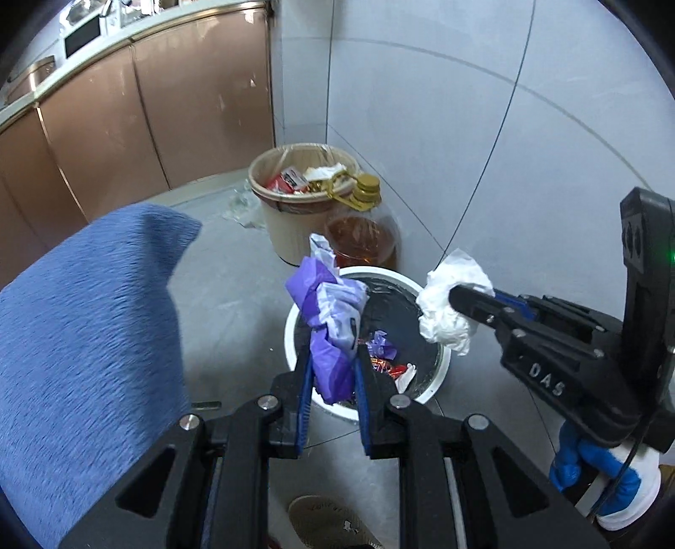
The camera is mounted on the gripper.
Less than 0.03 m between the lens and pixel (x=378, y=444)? No
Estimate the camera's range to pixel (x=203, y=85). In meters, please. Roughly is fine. 0.58 m
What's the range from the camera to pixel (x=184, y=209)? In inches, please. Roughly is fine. 35 in
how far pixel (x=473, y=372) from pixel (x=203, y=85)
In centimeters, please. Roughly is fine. 108 cm
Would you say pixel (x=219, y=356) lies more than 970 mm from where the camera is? No
